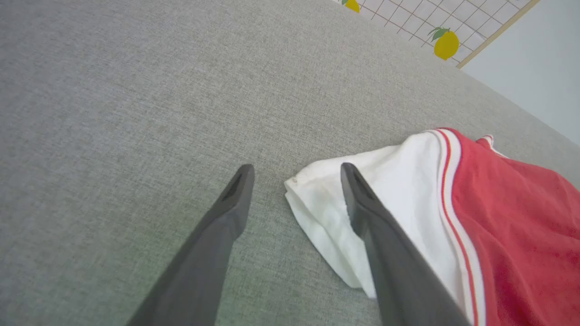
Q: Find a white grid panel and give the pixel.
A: [480, 18]
